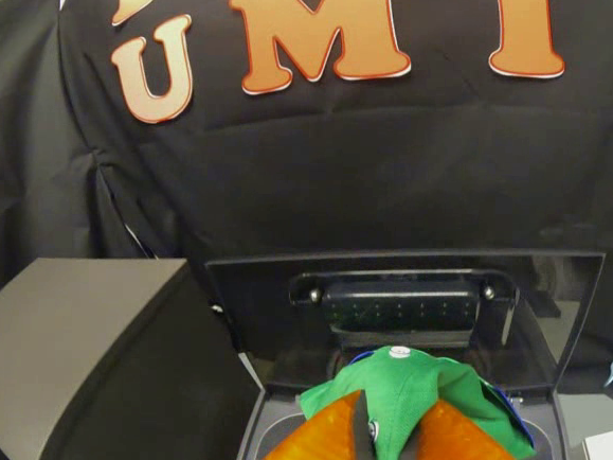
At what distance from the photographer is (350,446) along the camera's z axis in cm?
8.6

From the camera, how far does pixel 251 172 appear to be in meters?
0.83

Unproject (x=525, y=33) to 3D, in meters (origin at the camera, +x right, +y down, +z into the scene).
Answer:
(0.397, -0.469, 0.461)

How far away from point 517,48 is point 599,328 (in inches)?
37.18

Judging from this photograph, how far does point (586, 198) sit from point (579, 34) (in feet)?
1.45

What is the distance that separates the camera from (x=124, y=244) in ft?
3.53

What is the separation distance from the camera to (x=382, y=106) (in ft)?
2.13

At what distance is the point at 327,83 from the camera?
65.9 cm

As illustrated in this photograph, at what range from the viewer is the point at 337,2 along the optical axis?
555mm

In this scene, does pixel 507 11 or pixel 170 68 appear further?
pixel 170 68

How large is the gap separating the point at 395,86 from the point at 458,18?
221mm

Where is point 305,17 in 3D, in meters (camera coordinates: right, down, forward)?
(-0.037, -0.516, 0.591)

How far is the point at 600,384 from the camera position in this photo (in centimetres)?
77.4

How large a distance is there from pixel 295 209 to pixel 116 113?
70.0 centimetres

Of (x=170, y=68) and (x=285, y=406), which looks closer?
(x=285, y=406)

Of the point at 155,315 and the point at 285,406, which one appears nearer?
the point at 155,315

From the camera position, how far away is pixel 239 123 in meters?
0.77

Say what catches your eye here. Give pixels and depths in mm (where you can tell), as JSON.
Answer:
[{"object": "washing machine", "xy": [271, 420], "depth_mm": 393}, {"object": "green garment", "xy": [406, 388]}]
